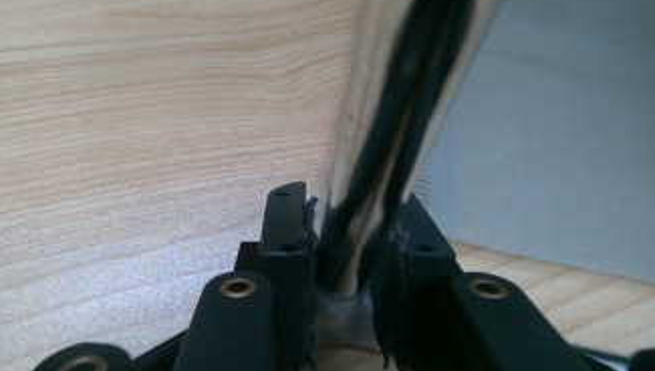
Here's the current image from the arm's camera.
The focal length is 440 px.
Query: I need the depth offset of the spot at (621, 325) relative to the shiny upright post at (391, 117), please. (in inches)
Result: 2.4 inches.
Query: The spot at (508, 45) is how far from the camera, in inches?
Result: 6.5 inches.
Query: Guess how far the spot at (21, 277) is from the lens. (in inches)
Result: 3.9 inches.
Query: quick check: the spot at (91, 107) or the spot at (531, 93) closer to cam?
Result: The spot at (91, 107).
Query: From where this photo was taken, how far away is the spot at (198, 257), in inches?
Result: 4.3 inches.
Query: Camera distance of the spot at (510, 180), in inches?
Result: 5.3 inches.
